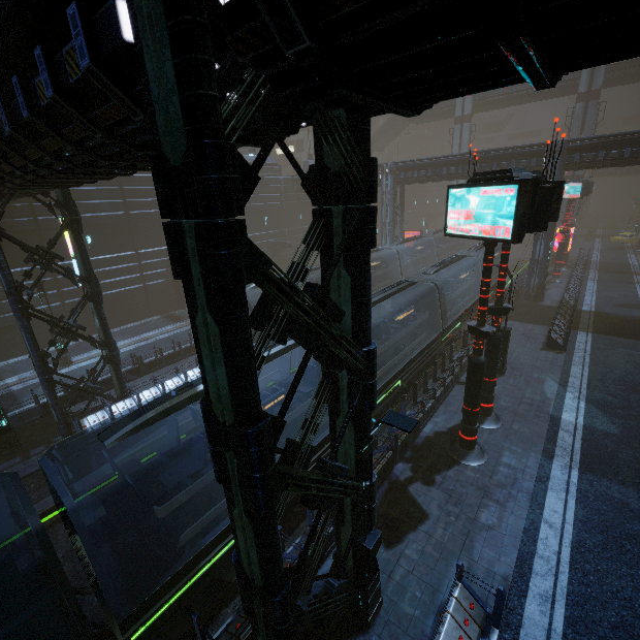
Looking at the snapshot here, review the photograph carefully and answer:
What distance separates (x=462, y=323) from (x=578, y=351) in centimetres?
639

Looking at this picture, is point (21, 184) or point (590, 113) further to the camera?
point (590, 113)

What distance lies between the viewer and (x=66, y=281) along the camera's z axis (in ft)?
79.8

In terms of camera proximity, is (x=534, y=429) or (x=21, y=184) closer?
(x=21, y=184)

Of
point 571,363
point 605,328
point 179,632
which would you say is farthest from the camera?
point 605,328

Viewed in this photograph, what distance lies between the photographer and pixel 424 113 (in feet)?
167

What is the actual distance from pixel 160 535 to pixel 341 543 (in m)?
4.60

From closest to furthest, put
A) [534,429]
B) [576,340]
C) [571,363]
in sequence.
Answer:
[534,429], [571,363], [576,340]

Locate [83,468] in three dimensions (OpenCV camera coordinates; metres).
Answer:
(-9.76, 6.09, 13.58)

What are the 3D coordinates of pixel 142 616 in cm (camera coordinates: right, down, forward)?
(-347, 581, 649)

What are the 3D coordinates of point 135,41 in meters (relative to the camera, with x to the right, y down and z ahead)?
(-1.69, -2.56, 3.01)

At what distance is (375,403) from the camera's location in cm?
617

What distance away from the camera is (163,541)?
8.29 metres

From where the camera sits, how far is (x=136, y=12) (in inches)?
113

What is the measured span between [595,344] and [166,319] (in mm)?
31446

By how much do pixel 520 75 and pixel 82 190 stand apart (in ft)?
96.7

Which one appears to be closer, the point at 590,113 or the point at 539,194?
the point at 539,194

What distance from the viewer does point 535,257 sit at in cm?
2687

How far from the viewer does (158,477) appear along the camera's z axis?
8.02 metres

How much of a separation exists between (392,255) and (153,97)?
2628 cm

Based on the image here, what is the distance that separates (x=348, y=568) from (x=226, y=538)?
3056 millimetres

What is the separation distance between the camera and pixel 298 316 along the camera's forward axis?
434 centimetres

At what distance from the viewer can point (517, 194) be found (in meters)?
8.05
